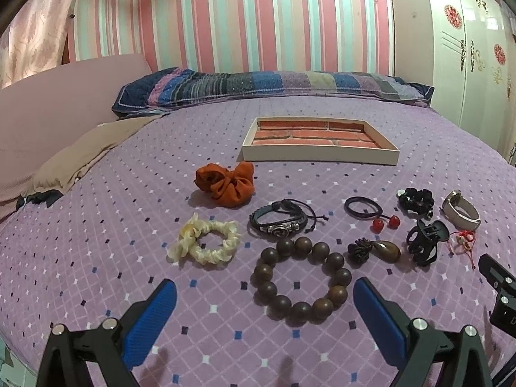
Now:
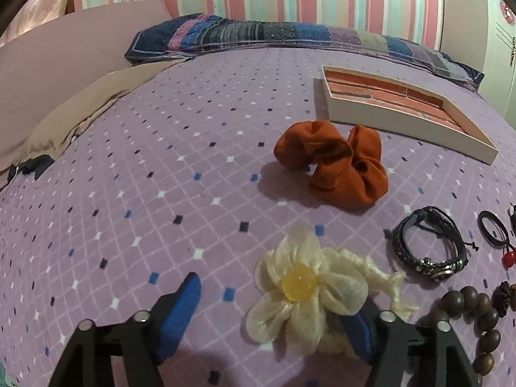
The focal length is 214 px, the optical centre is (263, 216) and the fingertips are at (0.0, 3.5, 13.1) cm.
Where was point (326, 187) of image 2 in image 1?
[216, 196]
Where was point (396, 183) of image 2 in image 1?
[269, 191]
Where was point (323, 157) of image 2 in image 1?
[212, 181]
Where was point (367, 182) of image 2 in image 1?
[237, 190]
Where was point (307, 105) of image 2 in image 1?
[234, 152]
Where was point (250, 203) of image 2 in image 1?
[182, 210]
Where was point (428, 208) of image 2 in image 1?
[284, 200]
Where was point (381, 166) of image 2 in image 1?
[247, 182]
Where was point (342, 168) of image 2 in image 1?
[220, 185]
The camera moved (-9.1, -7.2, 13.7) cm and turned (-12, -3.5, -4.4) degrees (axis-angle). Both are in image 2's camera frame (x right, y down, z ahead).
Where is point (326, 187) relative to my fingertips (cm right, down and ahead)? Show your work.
In image 1: (216, 196)
Lens distortion: small
Corrected for the turn = (216, 196) rotated by (12, 3.5, 4.4) degrees = (231, 146)
Shift in x = 231 - 326 = -95 px
Pixels from centre = 231 - 263 = -32 px
Depth = (focal length * move right - pixels from centre * move ahead) / shift = (214 * (-9.1) - (-32) * 13.7) / (-95) = (-1947.4 - (-438.4)) / (-95) = -1509 / (-95) = 15.9 cm
Right of the camera = (x - centre x) * depth / focal length = (326 - 263) * 15.9 / 214 = 4.7 cm
Down from the camera = (y - centre y) * depth / focal length = (187 - 216) * 15.9 / 214 = -2.2 cm
From the fingertips = (right, down, depth) - fingertips = (4.7, -2.2, 15.9) - (0.0, 3.5, 13.1) = (4.7, -5.7, 2.8) cm
Is that point where the fingertips would close? no
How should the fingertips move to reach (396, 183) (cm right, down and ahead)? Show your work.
In image 1: (269, 191)
Lens distortion: too large to triangulate
Depth by eye ≈ 17.4 cm
Right of the camera ≈ 12.6 cm
Down from the camera ≈ -3.1 cm
From the fingertips = (right, down, depth) - fingertips = (12.6, -3.1, 17.4) - (0.0, 3.5, 13.1) = (12.6, -6.6, 4.3) cm
Is that point where the fingertips would close? no
